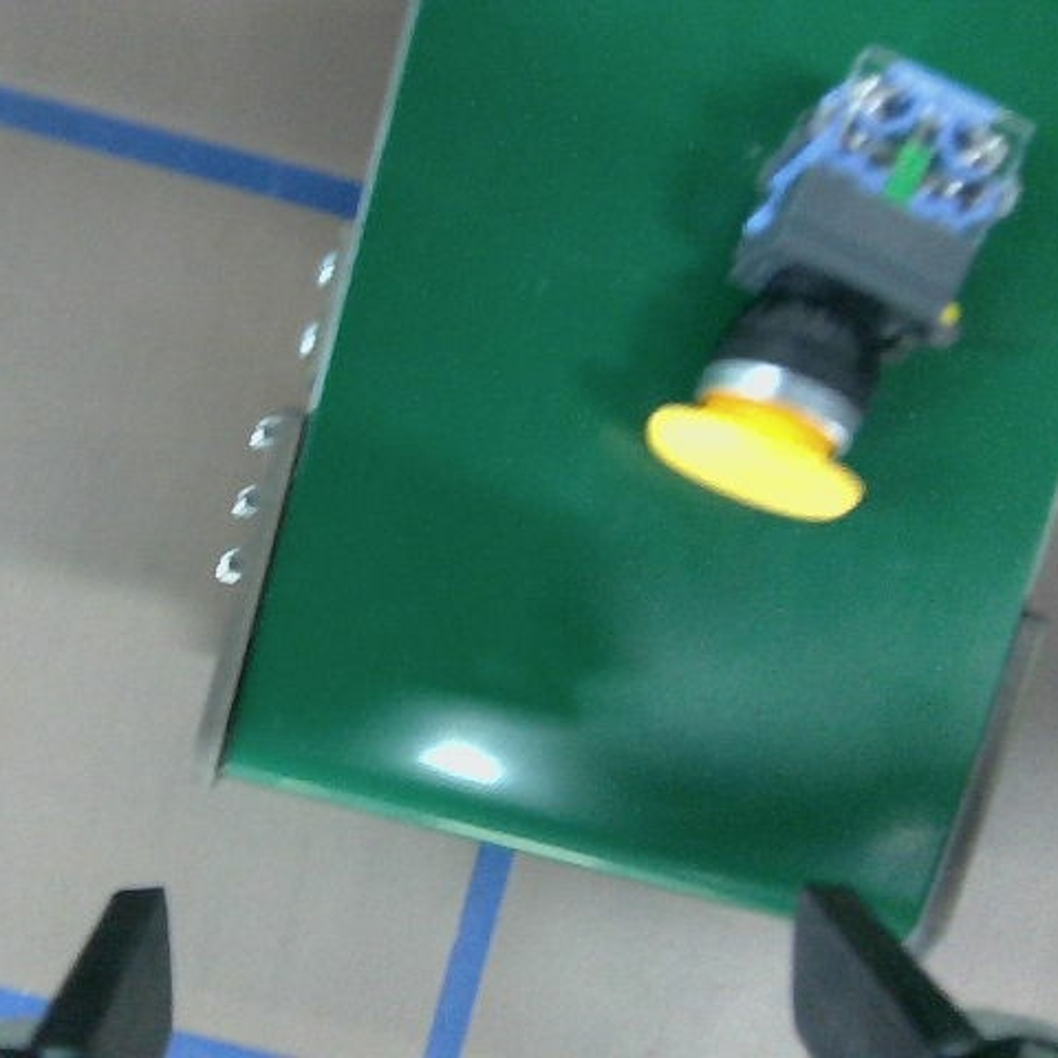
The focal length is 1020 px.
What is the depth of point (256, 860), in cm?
28.4
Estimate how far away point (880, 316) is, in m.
0.207
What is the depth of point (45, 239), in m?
0.271
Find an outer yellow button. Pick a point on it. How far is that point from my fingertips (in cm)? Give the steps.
Where the fingertips would meet: pixel (485, 899), depth ≈ 16.0 cm
Outer yellow button: pixel (757, 452), depth ≈ 20.4 cm
Ahead = object depth - fingertip depth = 20.4 - 16.0 = 4.4 cm
Right of the fingertips ≈ 5.8 cm
Down from the fingertips ≈ -7.3 cm
Straight-line distance = sqrt(ahead^2 + right^2 + down^2) = sqrt(4.4^2 + 5.8^2 + (-7.3)^2) = 10.3 cm
